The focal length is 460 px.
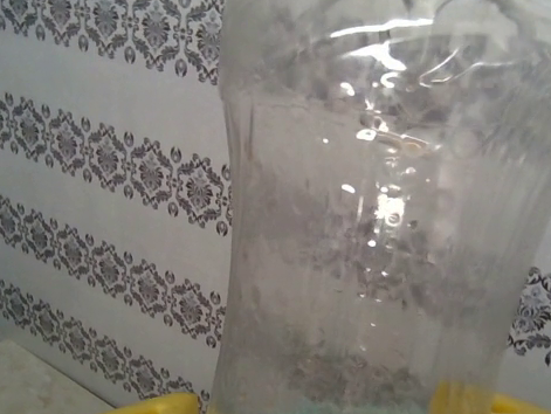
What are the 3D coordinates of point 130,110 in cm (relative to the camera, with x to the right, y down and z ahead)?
(-13.9, -9.2, 46.3)

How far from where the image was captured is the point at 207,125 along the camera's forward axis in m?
0.420

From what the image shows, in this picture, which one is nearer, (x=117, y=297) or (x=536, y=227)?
(x=536, y=227)

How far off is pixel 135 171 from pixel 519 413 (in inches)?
17.83

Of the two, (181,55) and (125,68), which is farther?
(125,68)

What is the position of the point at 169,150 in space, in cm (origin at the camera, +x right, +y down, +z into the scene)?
(-10.0, -5.3, 45.1)

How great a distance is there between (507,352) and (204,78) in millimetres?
332

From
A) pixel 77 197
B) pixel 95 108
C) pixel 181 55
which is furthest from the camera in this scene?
pixel 77 197

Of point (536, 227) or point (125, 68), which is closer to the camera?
point (536, 227)

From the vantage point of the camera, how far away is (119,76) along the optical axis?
45.8cm

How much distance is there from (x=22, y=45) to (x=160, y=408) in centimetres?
53.9

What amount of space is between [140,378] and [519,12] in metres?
0.544

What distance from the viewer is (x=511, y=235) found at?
30.3 centimetres

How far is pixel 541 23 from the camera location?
0.825ft

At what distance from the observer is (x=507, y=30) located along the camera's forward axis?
26.2 centimetres

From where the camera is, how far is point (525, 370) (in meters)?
0.324

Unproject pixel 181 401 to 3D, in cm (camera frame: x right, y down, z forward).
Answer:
(-1.7, 3.5, 8.3)

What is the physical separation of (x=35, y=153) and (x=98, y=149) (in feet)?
0.351

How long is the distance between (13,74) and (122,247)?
0.223 metres

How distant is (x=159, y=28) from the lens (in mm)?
420

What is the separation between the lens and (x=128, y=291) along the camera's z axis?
538 millimetres

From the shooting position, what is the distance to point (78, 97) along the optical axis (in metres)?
0.494

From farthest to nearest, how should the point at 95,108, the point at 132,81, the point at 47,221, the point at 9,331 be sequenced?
the point at 9,331
the point at 47,221
the point at 95,108
the point at 132,81
